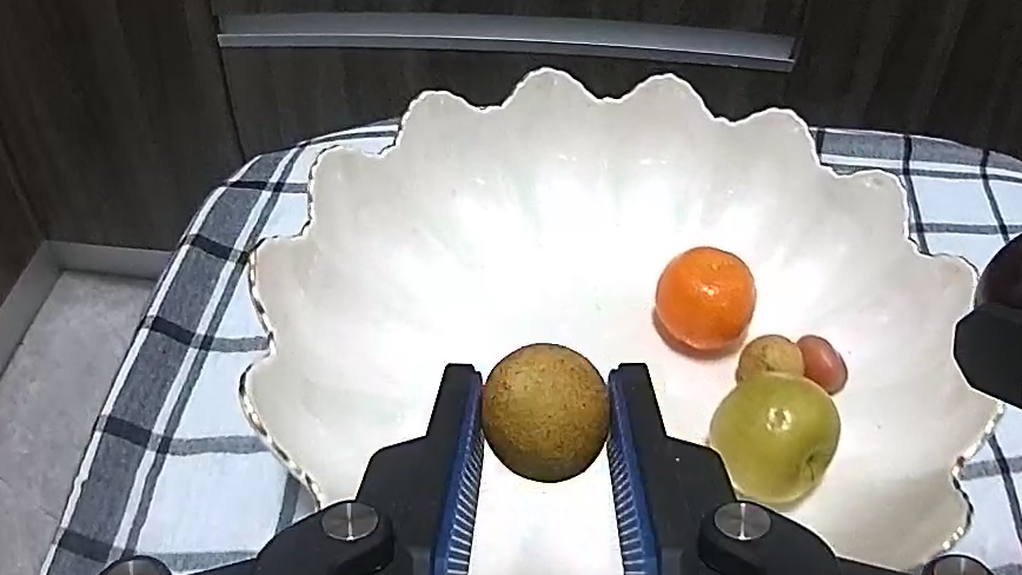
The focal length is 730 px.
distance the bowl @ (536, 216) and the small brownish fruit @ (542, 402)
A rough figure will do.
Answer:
25 cm
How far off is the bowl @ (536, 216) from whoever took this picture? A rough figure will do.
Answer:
35 cm
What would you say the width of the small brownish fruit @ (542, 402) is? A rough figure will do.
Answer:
2 cm
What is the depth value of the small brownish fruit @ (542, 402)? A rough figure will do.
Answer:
10 cm
